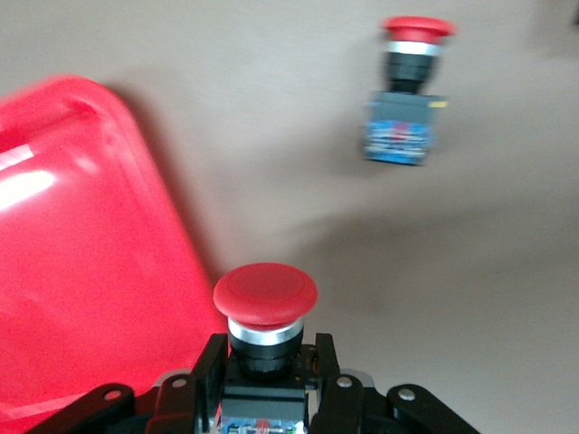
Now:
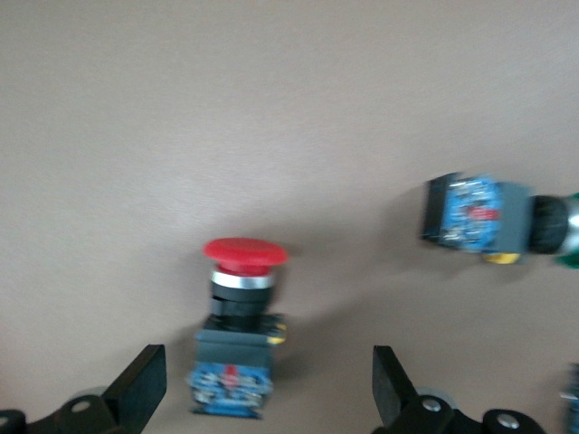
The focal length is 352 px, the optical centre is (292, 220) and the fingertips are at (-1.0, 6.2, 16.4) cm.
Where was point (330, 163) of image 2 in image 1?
out of view
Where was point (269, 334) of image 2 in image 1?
[434, 98]
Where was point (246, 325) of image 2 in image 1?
[414, 90]
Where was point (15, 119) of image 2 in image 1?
out of view
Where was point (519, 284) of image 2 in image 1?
out of view
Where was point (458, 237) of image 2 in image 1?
out of view
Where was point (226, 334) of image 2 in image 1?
[399, 95]
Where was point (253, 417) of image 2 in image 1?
[414, 164]
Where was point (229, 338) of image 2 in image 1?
[401, 99]
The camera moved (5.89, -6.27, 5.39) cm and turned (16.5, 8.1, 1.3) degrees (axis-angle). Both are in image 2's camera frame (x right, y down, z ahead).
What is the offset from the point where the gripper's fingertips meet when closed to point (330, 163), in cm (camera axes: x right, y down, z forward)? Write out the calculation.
Match in image 1: out of view, so can't triangulate
Estimated depth ≈ 18.3 cm
Right of the camera = (x − centre x) × depth ÷ focal length = (330 − 292) × 18.3 ÷ 352 = 2.0 cm
Down from the camera = (y − centre y) × depth ÷ focal length = (163 − 220) × 18.3 ÷ 352 = -3.0 cm
Offset = (right, down, depth) − fingertips = (2.0, -3.0, 18.3) − (-1.0, 6.2, 16.4) = (3.0, -9.2, 1.9) cm
Between the fingers? no
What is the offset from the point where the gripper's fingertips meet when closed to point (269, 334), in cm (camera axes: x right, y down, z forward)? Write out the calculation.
Match in image 1: (434, 98)
Lens distortion: small
Corrected for the turn = (434, 98) rotated by (-16.5, -8.1, -1.3) degrees = (371, 205)
Disparity in y = 205 − 334 = -129 px
Pixels from centre = 205 − 220 = -15 px
Depth = (focal length × move down − pixels from centre × move ahead) ÷ disparity = (352 × (-6.27) − (-15) × 5.39) ÷ (-129) = (-2207.04 − (-80.85)) ÷ (-129) = -2126.19 ÷ (-129) = 16.5 cm
Right of the camera = (x − centre x) × depth ÷ focal length = (269 − 292) × 16.5 ÷ 352 = -1.1 cm
Down from the camera = (y − centre y) × depth ÷ focal length = (334 − 220) × 16.5 ÷ 352 = 5.3 cm
Offset = (right, down, depth) − fingertips = (-1.1, 5.3, 16.5) − (-1.0, 6.2, 16.4) = (-0.1, -0.9, 0.1) cm
Between the fingers? yes
